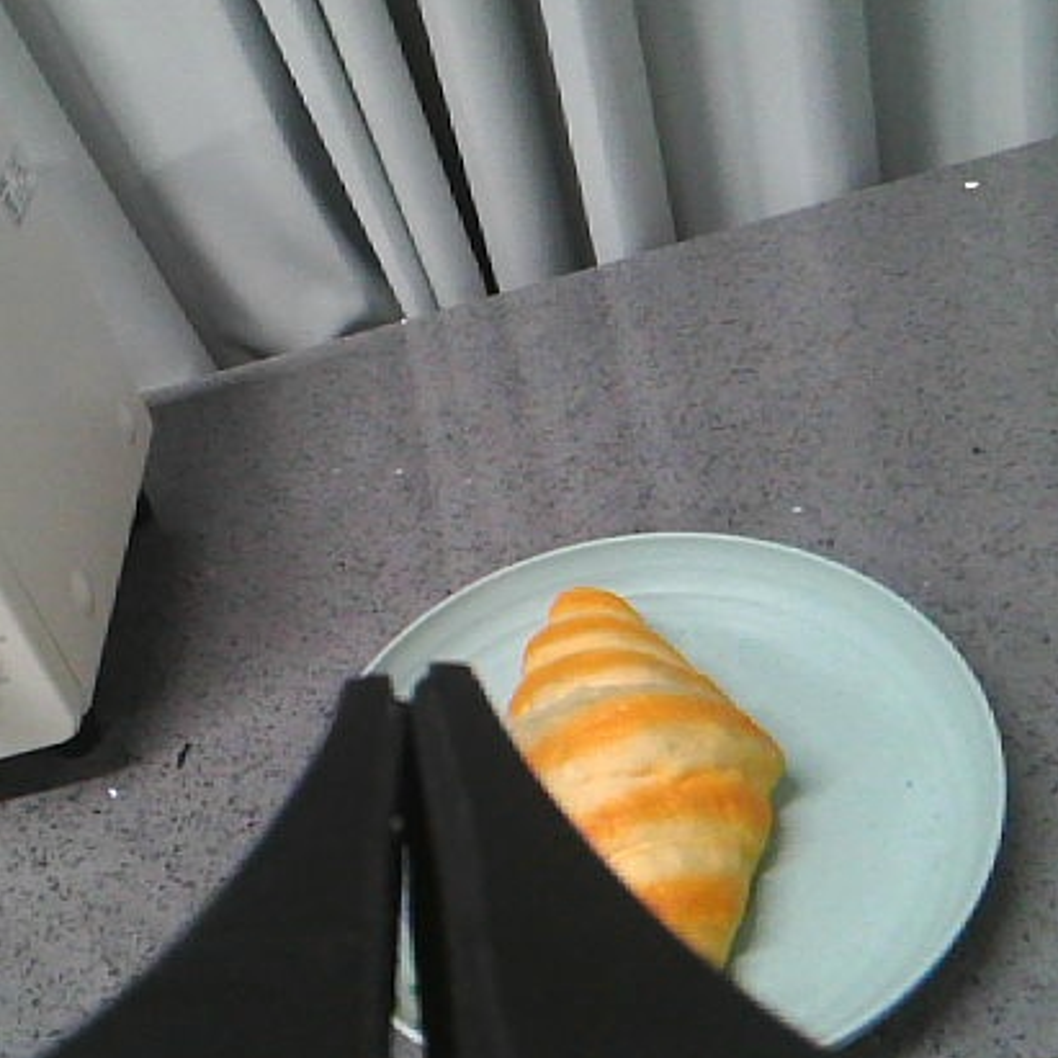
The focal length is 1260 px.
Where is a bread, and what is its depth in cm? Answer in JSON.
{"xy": [657, 768], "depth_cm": 33.5}
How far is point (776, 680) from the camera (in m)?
0.402
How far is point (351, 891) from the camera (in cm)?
7.7
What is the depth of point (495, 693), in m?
0.432
